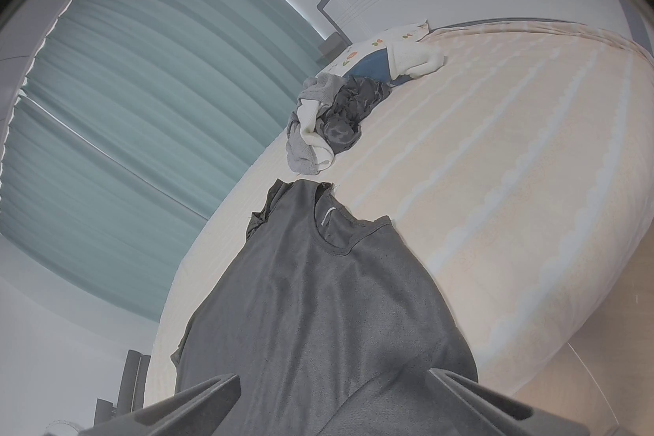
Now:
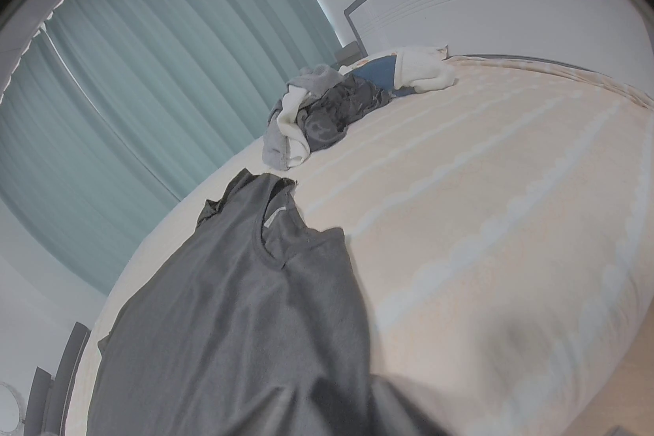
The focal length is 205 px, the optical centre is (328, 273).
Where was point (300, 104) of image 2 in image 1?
[316, 114]
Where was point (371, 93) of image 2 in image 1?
[372, 88]
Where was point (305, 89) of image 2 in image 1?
[317, 101]
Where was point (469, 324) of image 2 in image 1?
[485, 261]
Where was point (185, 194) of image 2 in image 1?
[212, 212]
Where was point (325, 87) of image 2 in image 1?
[333, 94]
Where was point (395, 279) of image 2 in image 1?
[434, 243]
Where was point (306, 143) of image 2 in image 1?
[329, 148]
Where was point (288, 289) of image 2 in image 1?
[359, 265]
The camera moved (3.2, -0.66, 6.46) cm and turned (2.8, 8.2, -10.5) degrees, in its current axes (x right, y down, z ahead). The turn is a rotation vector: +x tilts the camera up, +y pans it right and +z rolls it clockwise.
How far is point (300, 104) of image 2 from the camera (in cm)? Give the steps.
Same point in image 1: (316, 114)
Lens distortion: too large to triangulate
Depth by eye: about 30.0 cm
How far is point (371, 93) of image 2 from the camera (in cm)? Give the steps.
Same point in image 1: (372, 88)
Lens distortion: too large to triangulate
Depth by eye: about 35.4 cm
